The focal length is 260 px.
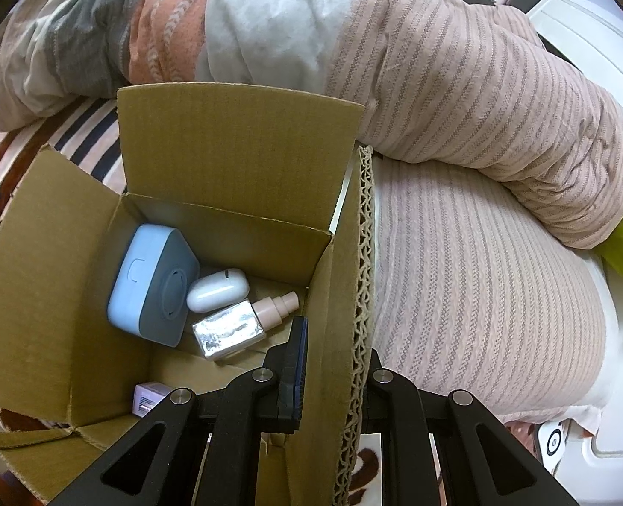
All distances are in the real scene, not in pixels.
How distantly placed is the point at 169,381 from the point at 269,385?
163mm

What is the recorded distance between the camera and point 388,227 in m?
0.257

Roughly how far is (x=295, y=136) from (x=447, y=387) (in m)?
0.185

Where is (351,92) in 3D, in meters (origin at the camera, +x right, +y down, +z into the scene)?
(0.035, -0.140, 0.198)

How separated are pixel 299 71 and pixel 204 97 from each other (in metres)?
0.131

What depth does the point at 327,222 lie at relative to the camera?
0.462 ft

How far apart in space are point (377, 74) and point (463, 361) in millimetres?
236

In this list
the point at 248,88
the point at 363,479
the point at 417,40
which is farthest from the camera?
the point at 363,479

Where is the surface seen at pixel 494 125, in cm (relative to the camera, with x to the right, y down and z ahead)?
(15.4, -10.9, 16.4)

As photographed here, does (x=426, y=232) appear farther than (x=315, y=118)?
Yes

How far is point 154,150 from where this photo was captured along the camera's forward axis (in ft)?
0.378

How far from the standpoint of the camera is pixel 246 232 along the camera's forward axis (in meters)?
0.159

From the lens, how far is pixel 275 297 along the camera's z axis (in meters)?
0.214

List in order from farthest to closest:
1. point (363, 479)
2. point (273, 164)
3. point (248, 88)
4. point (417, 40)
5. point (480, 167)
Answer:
point (480, 167) > point (363, 479) > point (417, 40) > point (273, 164) > point (248, 88)

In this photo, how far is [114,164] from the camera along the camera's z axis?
246 mm

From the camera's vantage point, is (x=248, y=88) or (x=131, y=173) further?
(x=131, y=173)

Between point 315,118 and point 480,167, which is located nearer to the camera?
point 315,118

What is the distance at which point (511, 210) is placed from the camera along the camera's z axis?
0.235 m

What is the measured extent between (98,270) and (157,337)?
0.062m

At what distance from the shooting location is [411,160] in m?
0.260

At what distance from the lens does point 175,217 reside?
153 millimetres

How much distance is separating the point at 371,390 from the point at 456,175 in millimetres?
259

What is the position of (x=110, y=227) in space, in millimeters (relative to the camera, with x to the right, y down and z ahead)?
(-126, -16, 129)
